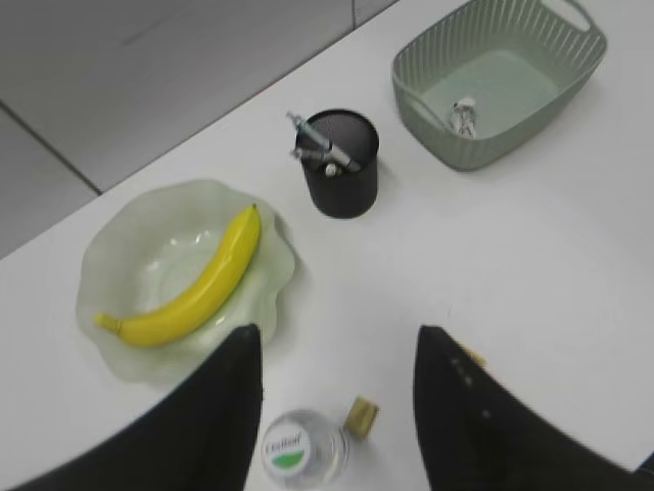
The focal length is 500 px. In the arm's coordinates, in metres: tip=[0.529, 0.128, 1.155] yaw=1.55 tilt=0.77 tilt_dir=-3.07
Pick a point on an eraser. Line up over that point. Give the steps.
Eraser: pixel (359, 413)
Going straight down, the gripper lands at: (369, 422)
Gap right in the picture ~ -0.009 m
Gap up in the picture ~ 0.007 m
Picture right, in the arm's axes = (cos(yaw), sin(yaw)) = (cos(1.55), sin(1.55)) = (0.021, 1.000)
Picture up, in the arm's axes = (-sin(yaw), cos(yaw)) = (-1.000, 0.021)
Move = gap right * picture right + gap up * picture up = -0.009 * (0.021, 1.000) + 0.007 * (-1.000, 0.021) = (-0.007, -0.009) m
Target = tip + move = (0.529, 0.128) + (-0.007, -0.009) = (0.522, 0.119) m
Distance to move = sqrt((-0.007)**2 + (-0.009)**2) = 0.011 m
Already lined up (within 0.02 m)? 0.011 < 0.02, so yes
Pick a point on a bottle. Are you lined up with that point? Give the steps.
Bottle: pixel (292, 450)
Going straight down, the gripper lands at: (369, 422)
Gap right in the picture ~ -0.045 m
Gap up in the picture ~ -0.021 m
Picture right, in the arm's axes = (cos(yaw), sin(yaw)) = (cos(1.55), sin(1.55)) = (0.021, 1.000)
Picture up, in the arm's axes = (-sin(yaw), cos(yaw)) = (-1.000, 0.021)
Move = gap right * picture right + gap up * picture up = -0.045 * (0.021, 1.000) + (-0.021) * (-1.000, 0.021) = (0.020, -0.045) m
Target = tip + move = (0.529, 0.128) + (0.020, -0.045) = (0.549, 0.083) m
Distance to move = sqrt(0.020**2 + (-0.045)**2) = 0.049 m
Lined up (within 0.02 m)? 0.049 >= 0.02, so no
